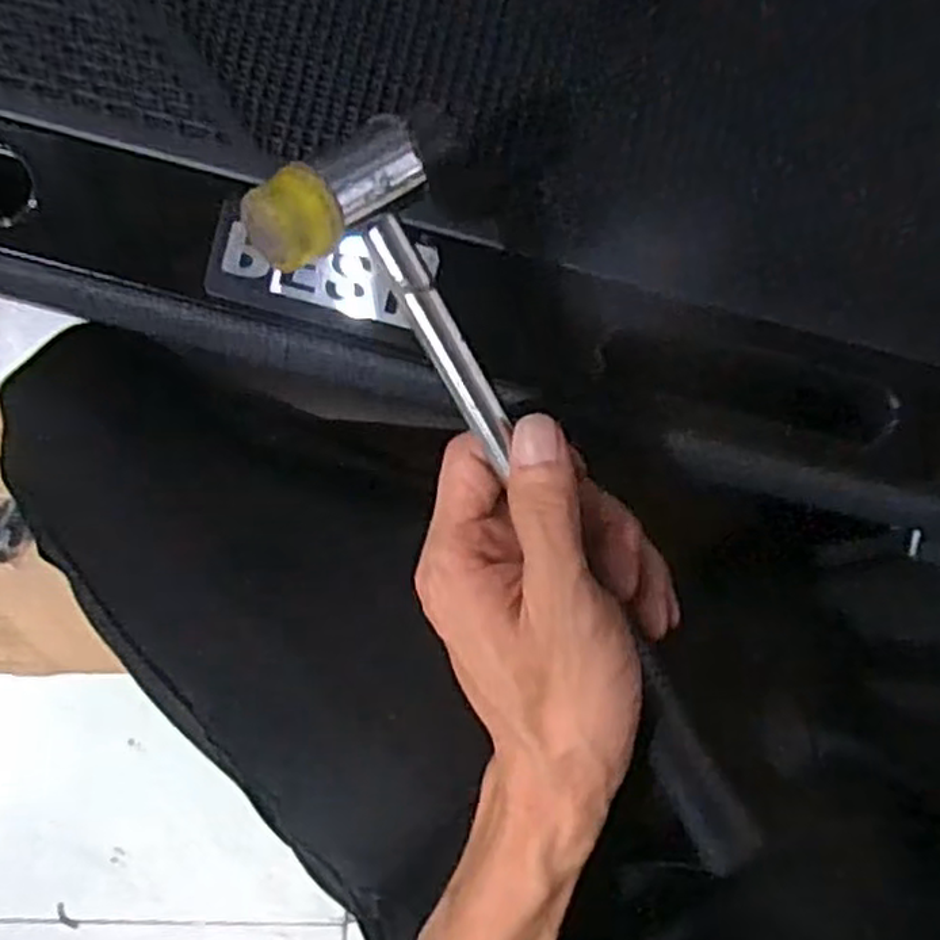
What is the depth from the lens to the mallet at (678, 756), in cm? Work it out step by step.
Edge pixels: (272, 175), (760, 848)
Actual size parallel to the image plane ~ 26.5 cm
Apparent size = sqrt((760 - 272)**2 + (848 - 175)**2) = 831 px
Focal length ~ 870 px
Distance from the camera = focal length * actual size / apparent size = 870 * 26.5 / 831 = 27.7 cm
